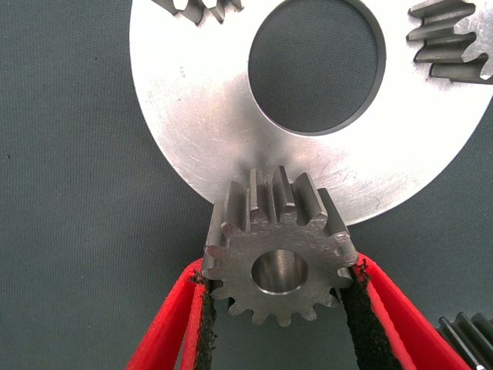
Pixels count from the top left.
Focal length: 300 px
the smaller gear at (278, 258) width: 4.0 centimeters
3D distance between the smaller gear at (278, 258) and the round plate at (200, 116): 6.1 centimeters
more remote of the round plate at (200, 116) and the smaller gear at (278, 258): the round plate
